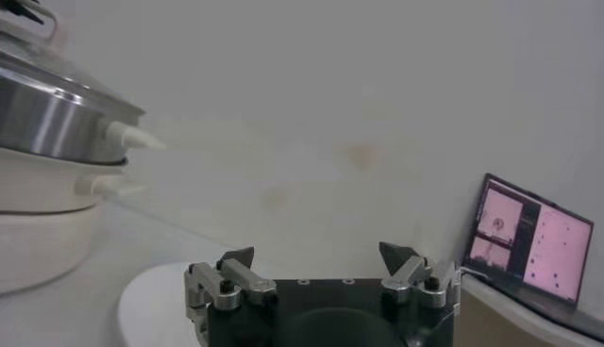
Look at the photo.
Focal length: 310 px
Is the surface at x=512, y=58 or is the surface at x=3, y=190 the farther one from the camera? surface at x=512, y=58
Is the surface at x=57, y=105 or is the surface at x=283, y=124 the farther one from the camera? surface at x=283, y=124
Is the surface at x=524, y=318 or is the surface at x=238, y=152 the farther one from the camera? surface at x=238, y=152
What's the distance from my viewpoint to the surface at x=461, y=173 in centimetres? 78.3
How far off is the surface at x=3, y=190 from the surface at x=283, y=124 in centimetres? 50.2
